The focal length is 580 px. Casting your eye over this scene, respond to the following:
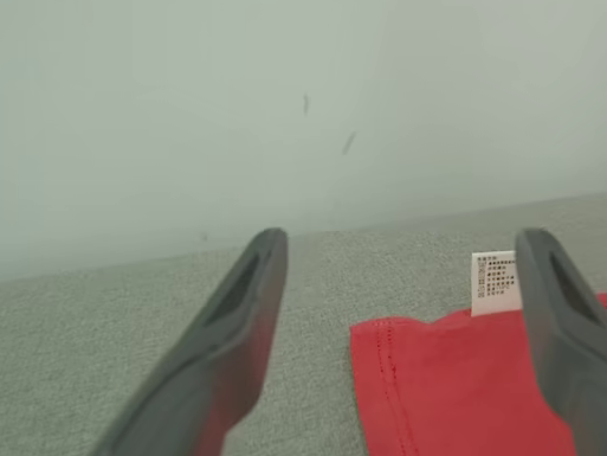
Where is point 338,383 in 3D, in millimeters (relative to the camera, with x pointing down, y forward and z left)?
(62, 232, -15)

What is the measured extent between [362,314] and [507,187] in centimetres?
26.9

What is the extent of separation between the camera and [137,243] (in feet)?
1.45

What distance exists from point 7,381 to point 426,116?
0.32 meters

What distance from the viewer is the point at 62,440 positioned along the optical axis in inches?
8.82

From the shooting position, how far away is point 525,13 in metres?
0.41

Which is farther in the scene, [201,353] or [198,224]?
[198,224]

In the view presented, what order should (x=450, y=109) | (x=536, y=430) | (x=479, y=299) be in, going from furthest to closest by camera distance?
(x=450, y=109)
(x=479, y=299)
(x=536, y=430)

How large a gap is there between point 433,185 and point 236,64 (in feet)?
0.59

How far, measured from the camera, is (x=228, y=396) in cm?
8.2

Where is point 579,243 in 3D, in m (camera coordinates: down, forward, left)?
(0.008, 0.302, -0.153)

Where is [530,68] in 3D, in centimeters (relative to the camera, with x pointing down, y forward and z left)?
(-12.7, 43.5, -18.0)

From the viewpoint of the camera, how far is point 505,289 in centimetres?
23.7

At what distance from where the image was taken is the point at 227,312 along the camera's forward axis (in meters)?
0.09

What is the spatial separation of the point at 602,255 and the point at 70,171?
33.9cm

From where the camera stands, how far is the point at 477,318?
0.24 meters

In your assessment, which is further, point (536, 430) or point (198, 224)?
point (198, 224)

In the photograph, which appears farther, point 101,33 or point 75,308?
point 101,33

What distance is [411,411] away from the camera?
0.21 metres

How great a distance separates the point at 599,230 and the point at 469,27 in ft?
0.61

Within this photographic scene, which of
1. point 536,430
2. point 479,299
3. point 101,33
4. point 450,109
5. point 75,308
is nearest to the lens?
point 536,430

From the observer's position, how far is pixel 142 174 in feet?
1.38
